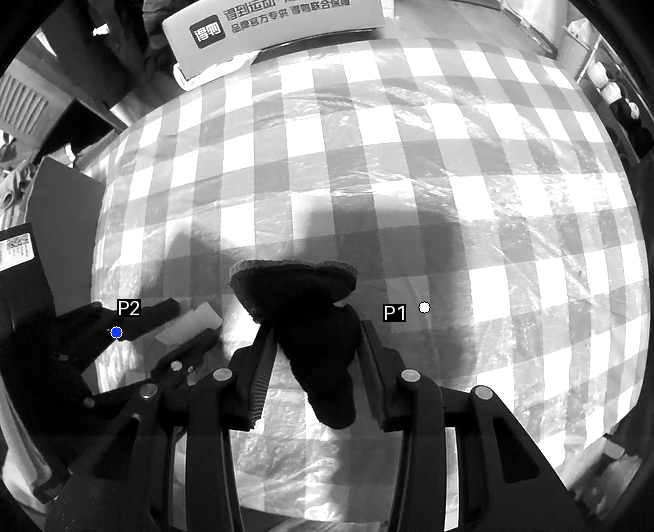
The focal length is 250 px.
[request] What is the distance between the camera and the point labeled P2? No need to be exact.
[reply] 13 cm, roughly.
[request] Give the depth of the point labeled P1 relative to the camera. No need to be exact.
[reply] I'd estimate 15 cm.
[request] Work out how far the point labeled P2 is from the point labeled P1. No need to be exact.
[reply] approx 21 cm
